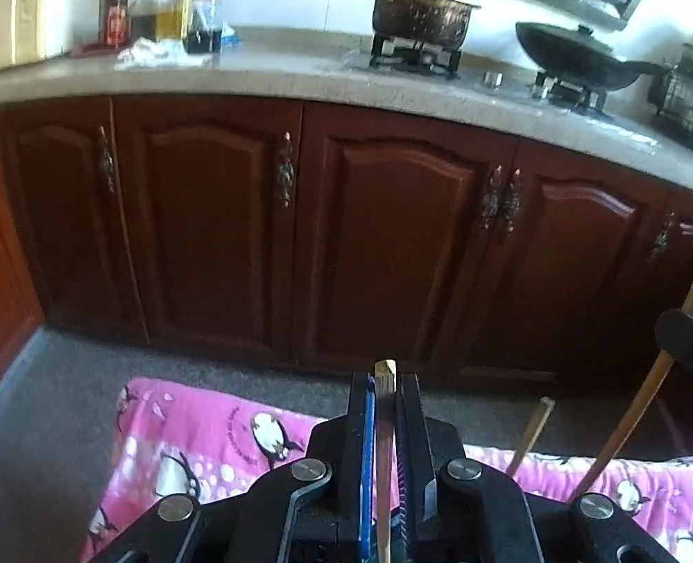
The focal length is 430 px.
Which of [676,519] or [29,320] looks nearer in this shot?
[676,519]

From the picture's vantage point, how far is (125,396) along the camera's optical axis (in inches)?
16.20

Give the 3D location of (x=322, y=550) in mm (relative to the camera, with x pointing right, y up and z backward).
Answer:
(-5, -47, -65)

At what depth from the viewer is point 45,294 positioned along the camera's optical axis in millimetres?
1034

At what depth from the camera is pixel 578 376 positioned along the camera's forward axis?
42.09 inches

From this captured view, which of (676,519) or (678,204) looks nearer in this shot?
(676,519)

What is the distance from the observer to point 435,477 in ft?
0.251

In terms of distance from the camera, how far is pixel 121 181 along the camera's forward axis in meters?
0.817

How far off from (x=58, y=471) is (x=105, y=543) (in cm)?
71.1

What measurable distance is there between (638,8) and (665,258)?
0.817 m

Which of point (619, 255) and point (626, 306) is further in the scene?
point (626, 306)

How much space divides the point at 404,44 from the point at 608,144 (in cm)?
51.3

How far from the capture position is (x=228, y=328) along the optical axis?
1049 millimetres

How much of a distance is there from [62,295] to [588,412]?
5.229ft

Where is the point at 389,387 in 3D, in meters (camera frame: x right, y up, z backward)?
(0.011, -0.028, -0.109)

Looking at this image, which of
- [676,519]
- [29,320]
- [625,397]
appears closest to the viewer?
[676,519]

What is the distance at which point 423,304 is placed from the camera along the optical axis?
3.142ft

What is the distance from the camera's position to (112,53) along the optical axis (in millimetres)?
812

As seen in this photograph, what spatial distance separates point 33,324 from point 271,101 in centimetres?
99.0

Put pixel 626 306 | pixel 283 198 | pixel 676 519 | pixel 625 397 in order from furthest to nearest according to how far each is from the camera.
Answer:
pixel 625 397, pixel 626 306, pixel 283 198, pixel 676 519

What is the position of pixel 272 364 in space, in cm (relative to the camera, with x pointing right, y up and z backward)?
(-19.9, -21.9, -111.5)

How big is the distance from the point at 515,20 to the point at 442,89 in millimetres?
634

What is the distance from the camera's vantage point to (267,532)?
0.062 meters
